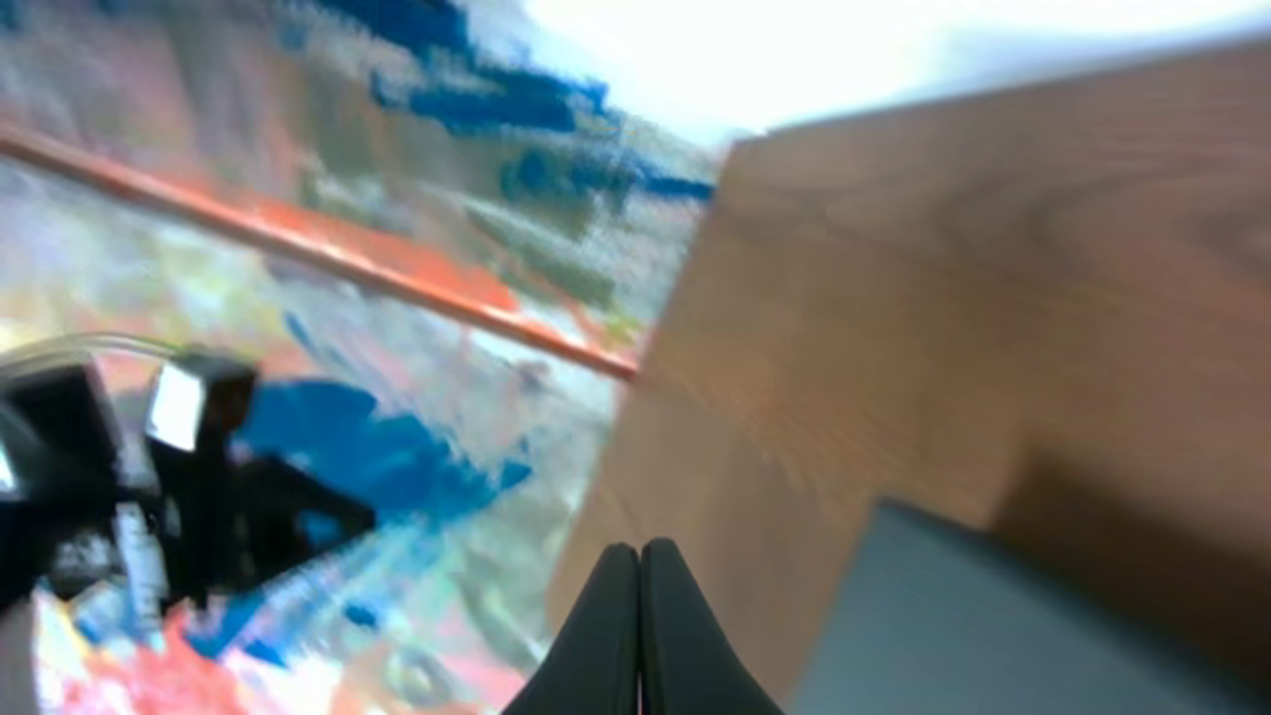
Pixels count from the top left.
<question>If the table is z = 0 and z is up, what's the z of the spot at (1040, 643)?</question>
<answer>about 8.0 cm</answer>
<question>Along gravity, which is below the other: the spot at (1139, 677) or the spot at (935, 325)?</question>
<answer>the spot at (935, 325)</answer>
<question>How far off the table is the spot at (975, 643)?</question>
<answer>about 8.1 cm</answer>
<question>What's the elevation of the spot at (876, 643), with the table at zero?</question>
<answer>about 8.1 cm</answer>
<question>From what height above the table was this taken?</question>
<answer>about 33.7 cm</answer>
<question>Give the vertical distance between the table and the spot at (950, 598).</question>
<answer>about 8.1 cm</answer>
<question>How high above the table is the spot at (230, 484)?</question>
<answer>about 40.1 cm</answer>
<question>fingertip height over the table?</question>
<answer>about 29.7 cm</answer>
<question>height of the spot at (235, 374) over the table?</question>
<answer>about 41.8 cm</answer>
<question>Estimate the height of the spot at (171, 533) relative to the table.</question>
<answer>about 41.7 cm</answer>
